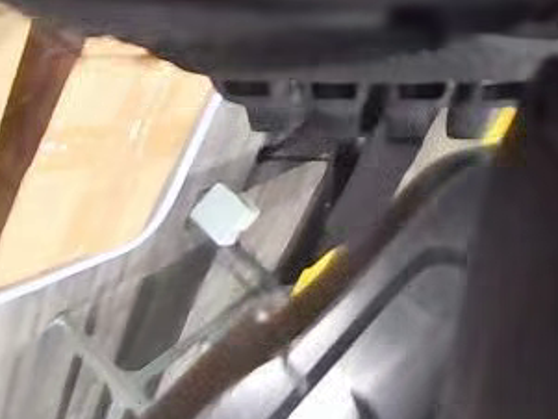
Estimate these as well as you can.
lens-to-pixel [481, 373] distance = 7 centimetres.
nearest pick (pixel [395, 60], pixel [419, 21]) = Pixel [419, 21].
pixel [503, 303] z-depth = 6 centimetres.
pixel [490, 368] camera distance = 6 centimetres.
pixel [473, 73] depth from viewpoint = 7 centimetres.
